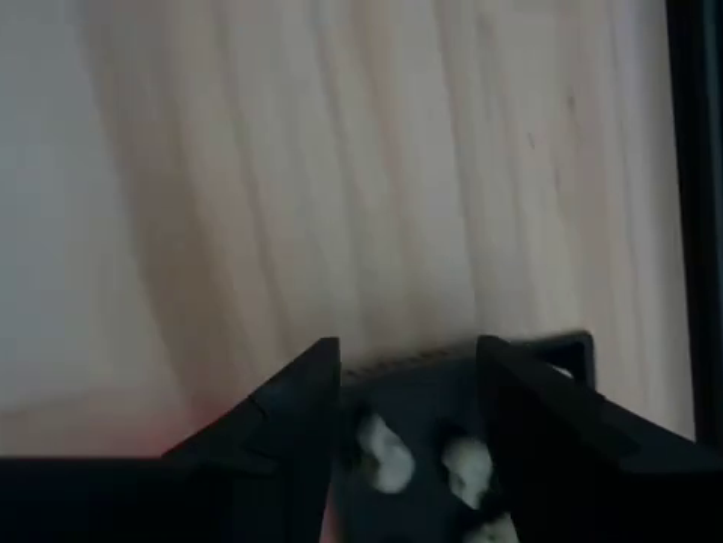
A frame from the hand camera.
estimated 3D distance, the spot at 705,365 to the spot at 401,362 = 7.4 inches
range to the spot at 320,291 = 8.5 inches
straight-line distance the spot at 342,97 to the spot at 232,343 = 4.5 inches
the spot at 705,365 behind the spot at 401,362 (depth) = 2.1 inches
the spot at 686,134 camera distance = 10.3 inches
